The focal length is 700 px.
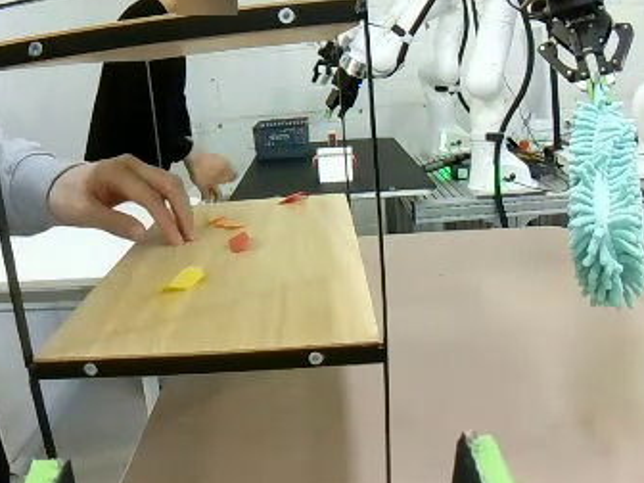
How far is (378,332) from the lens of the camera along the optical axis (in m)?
0.389

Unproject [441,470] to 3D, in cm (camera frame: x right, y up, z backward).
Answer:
(9.7, -17.7, -51.9)

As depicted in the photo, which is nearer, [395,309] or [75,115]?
[395,309]

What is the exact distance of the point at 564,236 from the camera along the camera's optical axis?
110.8 centimetres

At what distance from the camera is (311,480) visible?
0.520 meters

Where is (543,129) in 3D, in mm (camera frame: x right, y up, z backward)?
(933, 463, -2789)

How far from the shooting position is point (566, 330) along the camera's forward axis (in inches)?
29.86

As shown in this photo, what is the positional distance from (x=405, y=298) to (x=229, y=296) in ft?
1.519

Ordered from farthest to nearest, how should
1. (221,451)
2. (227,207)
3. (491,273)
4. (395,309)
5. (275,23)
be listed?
(491,273) → (395,309) → (227,207) → (221,451) → (275,23)

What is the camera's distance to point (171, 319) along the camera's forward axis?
1.372 ft

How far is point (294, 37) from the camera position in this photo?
0.368 metres

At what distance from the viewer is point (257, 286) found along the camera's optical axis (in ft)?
1.537

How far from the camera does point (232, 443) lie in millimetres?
578

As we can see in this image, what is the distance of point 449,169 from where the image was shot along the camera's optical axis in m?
2.422

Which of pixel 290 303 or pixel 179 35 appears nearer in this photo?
pixel 179 35

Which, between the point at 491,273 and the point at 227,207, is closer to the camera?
the point at 227,207

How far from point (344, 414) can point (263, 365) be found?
26.1 centimetres

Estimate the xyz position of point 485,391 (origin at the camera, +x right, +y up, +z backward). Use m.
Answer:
(0.157, -0.140, -0.635)

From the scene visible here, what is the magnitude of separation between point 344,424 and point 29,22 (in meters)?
2.548

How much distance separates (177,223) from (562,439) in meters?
0.381

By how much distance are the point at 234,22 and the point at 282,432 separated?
1.249 feet

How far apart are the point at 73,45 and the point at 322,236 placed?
0.984ft

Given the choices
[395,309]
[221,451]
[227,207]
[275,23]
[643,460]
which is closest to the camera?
[275,23]
